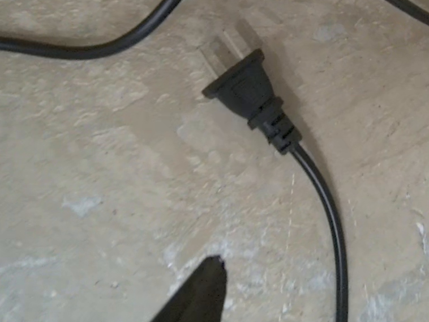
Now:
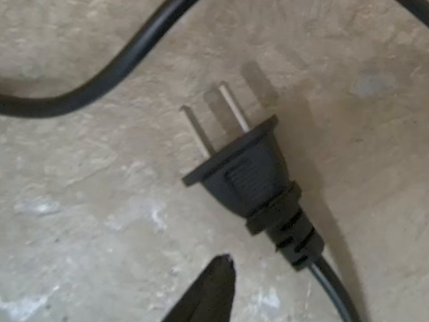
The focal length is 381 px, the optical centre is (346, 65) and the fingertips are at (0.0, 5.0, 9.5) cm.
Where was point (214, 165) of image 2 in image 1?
[223, 81]
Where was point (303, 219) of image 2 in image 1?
[286, 119]
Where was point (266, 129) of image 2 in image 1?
[258, 57]
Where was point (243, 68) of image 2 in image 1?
[237, 24]
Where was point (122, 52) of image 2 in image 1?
[150, 15]
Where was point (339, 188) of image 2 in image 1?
[310, 105]
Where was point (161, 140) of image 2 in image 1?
[180, 77]
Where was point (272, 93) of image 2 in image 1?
[258, 40]
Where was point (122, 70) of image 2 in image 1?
[150, 25]
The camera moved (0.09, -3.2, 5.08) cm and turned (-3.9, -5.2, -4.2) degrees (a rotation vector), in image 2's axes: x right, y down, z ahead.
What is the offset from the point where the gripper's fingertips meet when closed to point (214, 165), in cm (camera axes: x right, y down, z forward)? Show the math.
In image 1: (223, 81)
Lens distortion: small
With the camera's turn undone = (223, 81) rotated by (3.9, 5.2, 4.2) degrees = (260, 47)
Disparity in y = 47 - 165 = -118 px
Pixels from centre = 47 - 65 = -18 px
Depth = (focal length × move down - pixels from centre × move ahead) / disparity = (381 × (-3.2) - (-18) × 5.08) / (-118) = (-1219.2 - (-91.44)) / (-118) = -1127.76 / (-118) = 9.6 cm
Right of the camera ≈ -3.3 cm
Down from the camera ≈ 2.3 cm
Offset = (right, down, depth) - fingertips = (-3.3, 2.3, 9.6) - (0.0, 5.0, 9.5) = (-3.3, -2.7, 0.1) cm
Would the fingertips close on that exact spot? no
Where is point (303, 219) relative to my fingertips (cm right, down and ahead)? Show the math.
In image 1: (286, 119)
Lens distortion: small
With the camera's turn undone = (286, 119) rotated by (3.9, 5.2, 4.2) degrees = (319, 89)
Disparity in y = 89 - 219 = -130 px
Pixels from centre = 89 - 65 = 24 px
Depth = (focal length × move down - pixels from centre × move ahead) / disparity = (381 × (-3.2) - 24 × 5.08) / (-130) = (-1219.2 - 121.92) / (-130) = -1341.12 / (-130) = 10.3 cm
Right of the camera ≈ -1.2 cm
Down from the camera ≈ 3.9 cm
Offset = (right, down, depth) - fingertips = (-1.2, 3.9, 10.3) - (0.0, 5.0, 9.5) = (-1.2, -1.1, 0.8) cm
Would the fingertips close on that exact spot? maybe
